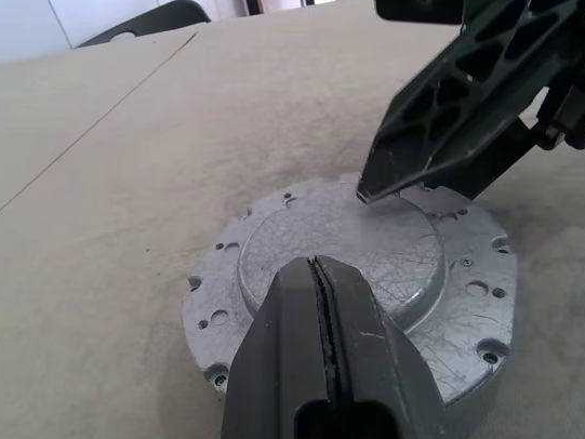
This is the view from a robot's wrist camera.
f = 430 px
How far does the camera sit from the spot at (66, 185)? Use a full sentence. In this image, the depth of the spot at (66, 185) is roughly 9.4 inches.
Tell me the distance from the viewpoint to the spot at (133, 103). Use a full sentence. The camera's distance to the spot at (133, 103) comes out to 12.8 inches.
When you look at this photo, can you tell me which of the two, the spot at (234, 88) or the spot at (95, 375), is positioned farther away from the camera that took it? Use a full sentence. In this photo, of the spot at (234, 88) and the spot at (95, 375), the more distant one is the spot at (234, 88).
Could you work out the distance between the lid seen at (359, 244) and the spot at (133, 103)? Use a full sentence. The segment joining the lid seen at (359, 244) and the spot at (133, 103) has a length of 10.6 inches.
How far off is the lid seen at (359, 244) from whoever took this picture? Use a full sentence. The z-distance from the camera to the lid seen at (359, 244) is 4.6 inches.
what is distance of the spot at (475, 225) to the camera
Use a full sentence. The camera is separated from the spot at (475, 225) by 4.7 inches.
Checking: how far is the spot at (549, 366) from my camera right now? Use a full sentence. Relative to the camera, the spot at (549, 366) sits at a depth of 4.2 inches.
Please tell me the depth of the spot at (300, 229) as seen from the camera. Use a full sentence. From the lens, the spot at (300, 229) is about 5.0 inches away.
